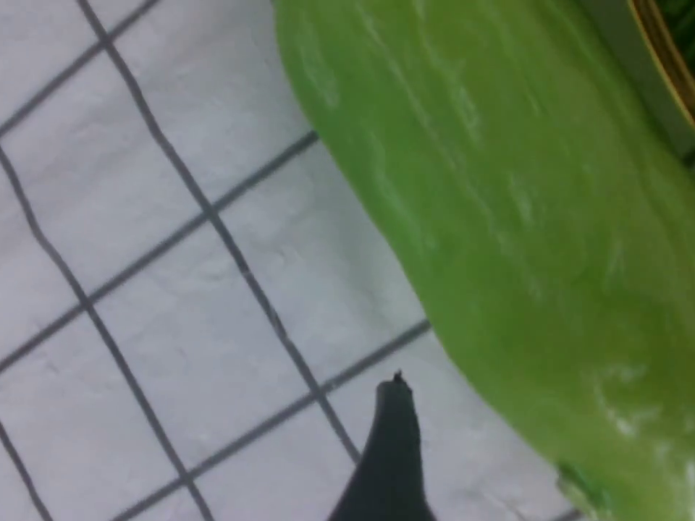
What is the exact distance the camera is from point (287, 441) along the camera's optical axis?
0.17 meters

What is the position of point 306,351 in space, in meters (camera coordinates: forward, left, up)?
(0.171, 0.011, -0.024)

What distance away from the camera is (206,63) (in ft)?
0.58

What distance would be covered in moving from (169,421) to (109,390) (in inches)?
0.78

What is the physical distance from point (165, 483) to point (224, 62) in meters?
0.12

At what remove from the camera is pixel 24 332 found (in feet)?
0.61

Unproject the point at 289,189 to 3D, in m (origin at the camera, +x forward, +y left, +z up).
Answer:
(0.174, 0.015, 0.019)

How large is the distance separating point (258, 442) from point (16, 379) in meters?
0.07

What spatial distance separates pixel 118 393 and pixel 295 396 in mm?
51

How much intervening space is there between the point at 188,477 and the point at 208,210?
0.07 meters

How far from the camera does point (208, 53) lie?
0.18 meters

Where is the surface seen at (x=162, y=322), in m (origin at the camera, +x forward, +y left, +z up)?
(0.178, 0.051, -0.017)

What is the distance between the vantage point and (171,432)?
0.578 ft

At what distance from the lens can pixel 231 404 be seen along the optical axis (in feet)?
0.57

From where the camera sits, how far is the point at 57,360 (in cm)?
18.4

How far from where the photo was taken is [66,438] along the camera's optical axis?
182 mm

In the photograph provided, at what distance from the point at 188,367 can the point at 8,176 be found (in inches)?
3.10

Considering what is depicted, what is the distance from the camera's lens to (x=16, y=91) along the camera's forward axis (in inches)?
7.37
